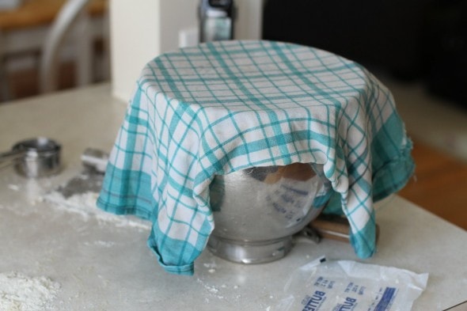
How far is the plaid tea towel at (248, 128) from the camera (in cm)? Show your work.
Endpoints: (108, 159), (413, 159)
Real size ≈ 32.8 cm
Apparent size = 413 - 108 = 305 px
Focal length ≈ 1020 px
Distance from the camera = focal length · real size / apparent size = 1020 · 32.8 / 305 = 109.7 cm
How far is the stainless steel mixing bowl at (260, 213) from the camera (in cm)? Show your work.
Endpoints: (209, 188), (328, 188)
Real size ≈ 12.8 cm
Apparent size = 328 - 209 = 119 px
Distance from the camera = focal length · real size / apparent size = 1020 · 12.8 / 119 = 109.7 cm
